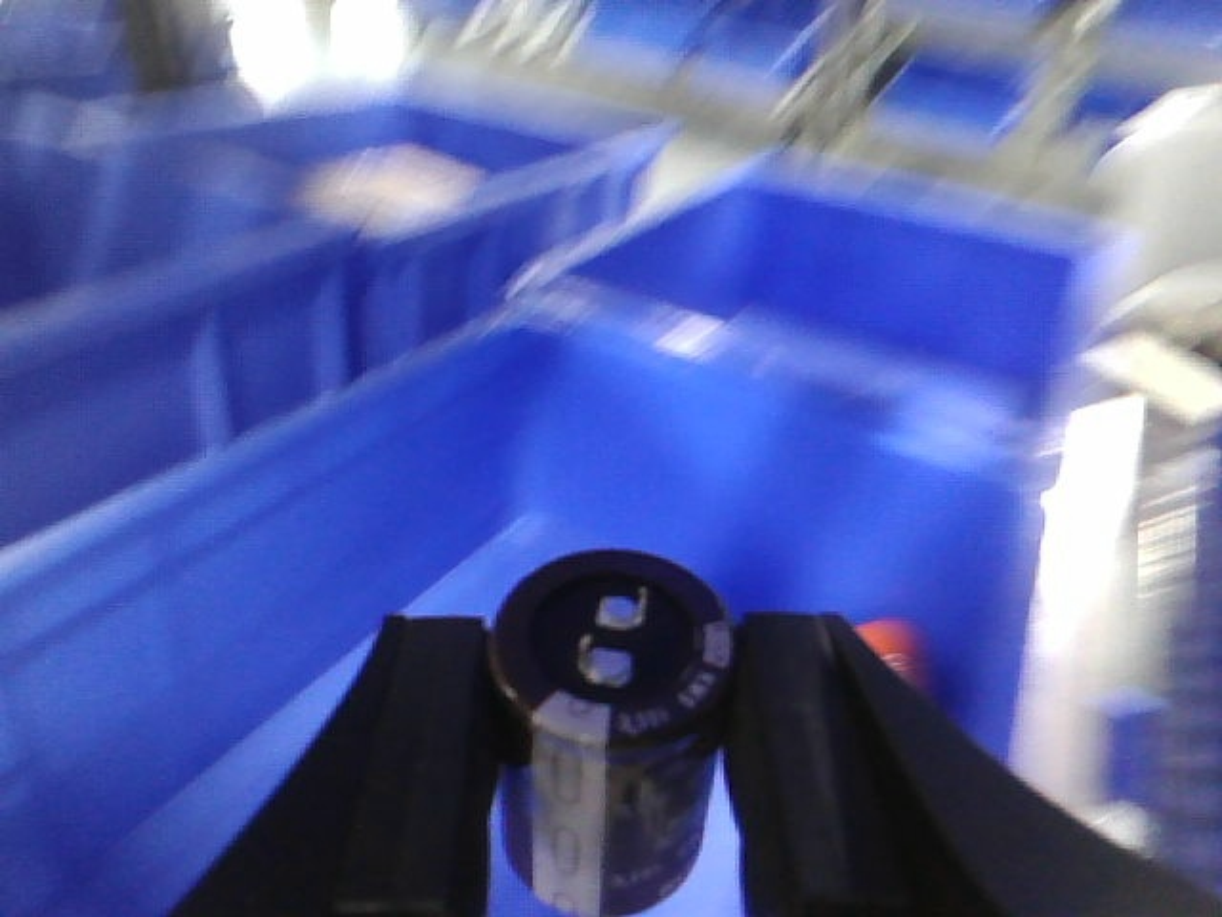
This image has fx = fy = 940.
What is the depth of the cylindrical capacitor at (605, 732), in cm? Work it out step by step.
True span ≈ 2.1 cm
Opposite edges: (519, 739), (717, 724)
Apparent span = √((717 - 519)² + (739 - 724)²) = 199 px
Depth = focal length × true span / apparent span = 940 × 2.1 / 199 = 9.9 cm
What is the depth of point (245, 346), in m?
0.553
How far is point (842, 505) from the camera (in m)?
0.499
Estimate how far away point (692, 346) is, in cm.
52.0
